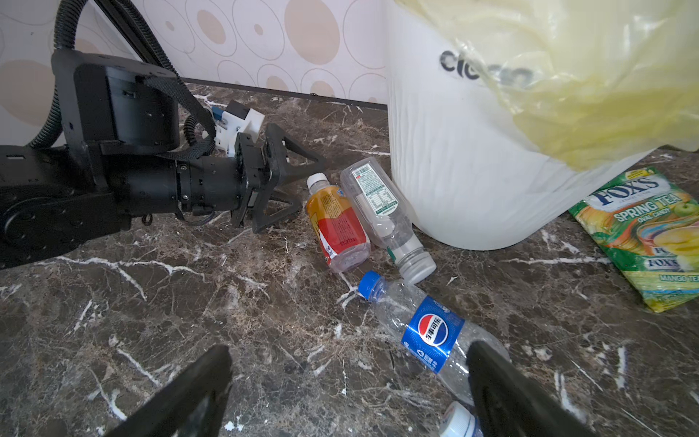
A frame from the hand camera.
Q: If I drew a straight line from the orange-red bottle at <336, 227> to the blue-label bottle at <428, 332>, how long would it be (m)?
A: about 0.141 metres
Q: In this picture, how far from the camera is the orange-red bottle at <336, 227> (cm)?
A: about 29.2 centimetres
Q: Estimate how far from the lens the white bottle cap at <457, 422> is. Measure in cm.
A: about 21.1 centimetres
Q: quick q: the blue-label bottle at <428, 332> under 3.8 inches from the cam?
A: no
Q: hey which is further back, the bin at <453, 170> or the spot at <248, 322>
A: the spot at <248, 322>
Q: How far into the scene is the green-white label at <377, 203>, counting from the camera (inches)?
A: about 11.8 inches
